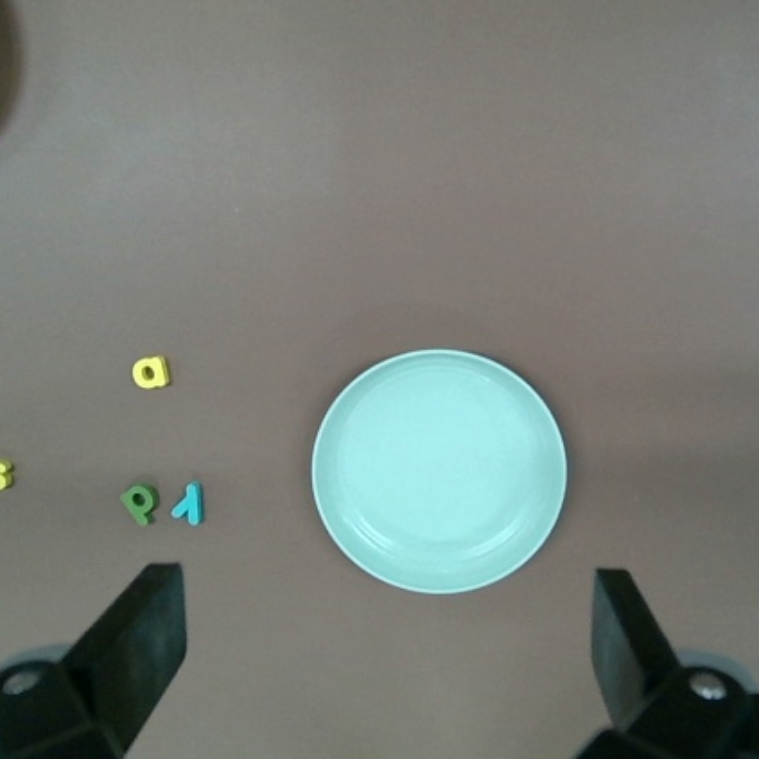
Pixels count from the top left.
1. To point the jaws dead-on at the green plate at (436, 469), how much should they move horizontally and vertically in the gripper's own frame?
0.012m right, 0.097m down.
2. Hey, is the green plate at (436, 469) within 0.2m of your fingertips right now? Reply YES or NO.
NO.
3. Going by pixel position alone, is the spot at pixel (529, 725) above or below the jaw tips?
Below.
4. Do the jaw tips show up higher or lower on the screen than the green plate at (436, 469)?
Lower.
